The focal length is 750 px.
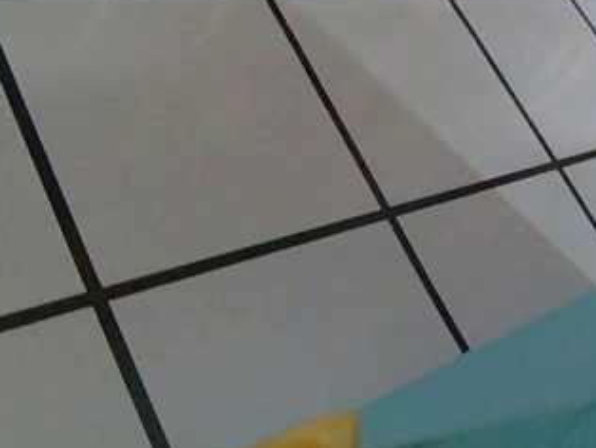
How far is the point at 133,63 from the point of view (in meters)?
0.235

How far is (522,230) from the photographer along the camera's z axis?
277 millimetres

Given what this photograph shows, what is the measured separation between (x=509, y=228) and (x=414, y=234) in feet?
0.149

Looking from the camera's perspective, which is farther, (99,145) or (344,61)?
(344,61)

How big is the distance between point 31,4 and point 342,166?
0.346ft

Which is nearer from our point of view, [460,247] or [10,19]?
[10,19]

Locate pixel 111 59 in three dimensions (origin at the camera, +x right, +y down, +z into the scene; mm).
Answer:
(-55, -49, 232)

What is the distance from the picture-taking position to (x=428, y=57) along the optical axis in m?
0.304

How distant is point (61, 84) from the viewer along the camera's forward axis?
0.221 meters

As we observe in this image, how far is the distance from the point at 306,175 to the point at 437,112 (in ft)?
0.244

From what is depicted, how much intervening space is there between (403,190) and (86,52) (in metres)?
0.110

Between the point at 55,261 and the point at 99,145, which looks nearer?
the point at 55,261

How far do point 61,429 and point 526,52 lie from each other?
0.860 ft

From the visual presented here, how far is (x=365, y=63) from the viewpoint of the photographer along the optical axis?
0.933 ft

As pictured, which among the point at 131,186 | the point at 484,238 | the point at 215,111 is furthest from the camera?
the point at 484,238

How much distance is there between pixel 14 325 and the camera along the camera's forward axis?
0.183m

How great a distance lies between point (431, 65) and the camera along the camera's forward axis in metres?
0.303

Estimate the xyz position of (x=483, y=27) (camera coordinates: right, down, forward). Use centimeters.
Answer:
(8.5, -9.0, 33.4)

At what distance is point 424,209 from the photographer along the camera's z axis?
10.20 inches

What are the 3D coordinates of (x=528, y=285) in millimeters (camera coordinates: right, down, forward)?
(83, 22, 263)

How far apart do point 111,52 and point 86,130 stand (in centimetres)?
3.1

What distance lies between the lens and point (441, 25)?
0.320 m

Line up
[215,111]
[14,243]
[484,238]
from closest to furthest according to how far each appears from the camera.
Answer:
[14,243]
[215,111]
[484,238]
